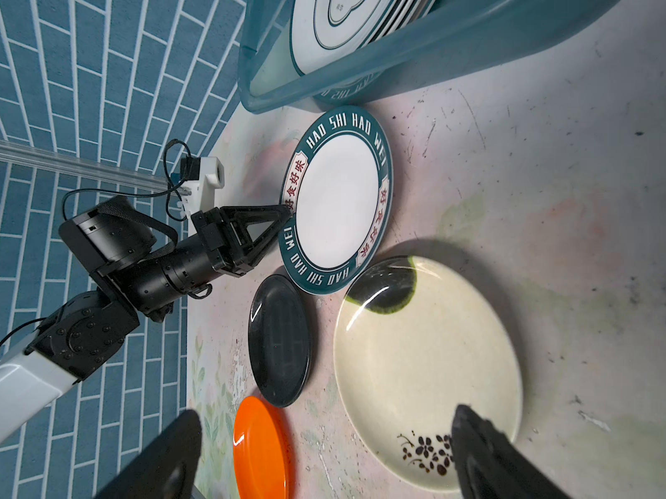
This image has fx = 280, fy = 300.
Pixel x=427, y=145 from pixel x=40, y=70, distance (inches)?
26.2

Distance of pixel x=530, y=61 from the lens (inches)?
7.3

farther from camera: pixel x=427, y=145 than pixel x=40, y=70? Yes or no?
no

Please give distance of pixel x=105, y=35 from pixel x=60, y=16. Report lengths in inches.
2.1

distance camera pixel x=582, y=133
Report lengths in inches.
6.4

I wonder if pixel x=1, y=145 is further away from the camera than pixel x=60, y=16. Yes or no?
yes

